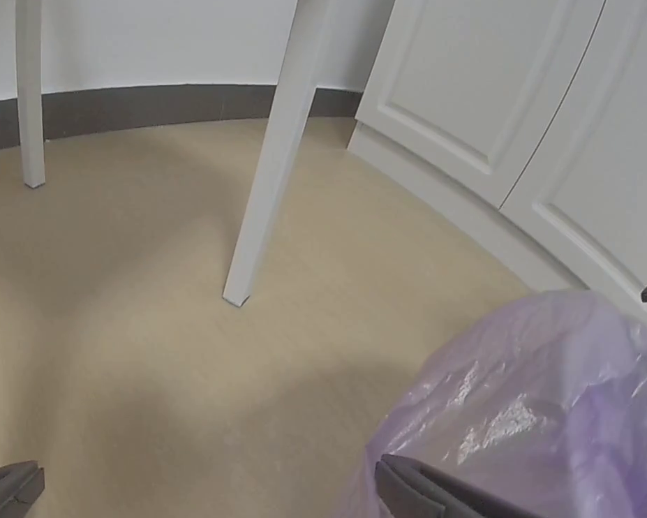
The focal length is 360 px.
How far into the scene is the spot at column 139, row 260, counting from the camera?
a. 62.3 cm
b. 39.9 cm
b

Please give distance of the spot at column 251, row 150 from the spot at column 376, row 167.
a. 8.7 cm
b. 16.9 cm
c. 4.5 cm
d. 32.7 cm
d

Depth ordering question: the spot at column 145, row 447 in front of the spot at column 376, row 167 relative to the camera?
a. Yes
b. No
a

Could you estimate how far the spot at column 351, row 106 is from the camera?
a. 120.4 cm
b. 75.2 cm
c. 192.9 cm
a

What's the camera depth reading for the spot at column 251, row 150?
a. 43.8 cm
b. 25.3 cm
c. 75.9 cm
c

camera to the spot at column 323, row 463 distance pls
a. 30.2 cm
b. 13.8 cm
a

